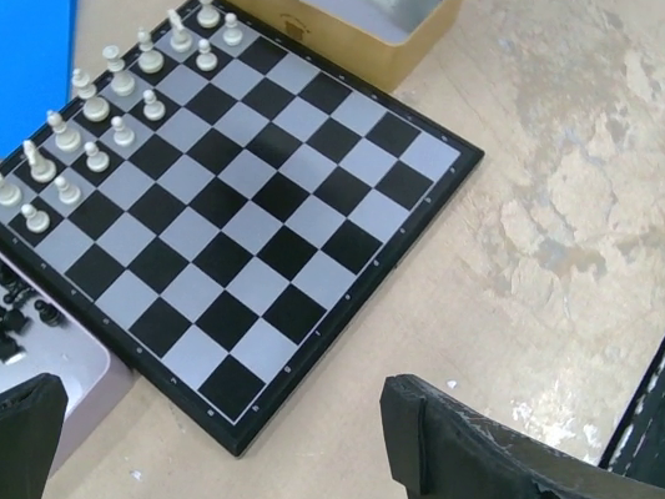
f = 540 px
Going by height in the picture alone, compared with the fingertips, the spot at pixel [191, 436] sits lower.
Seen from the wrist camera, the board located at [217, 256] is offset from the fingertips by 0.02 metres to the left.
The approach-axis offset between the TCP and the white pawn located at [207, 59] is 0.35 metres.
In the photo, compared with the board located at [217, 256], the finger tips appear lower.
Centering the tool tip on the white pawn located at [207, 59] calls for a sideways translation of 0.03 metres to the left.
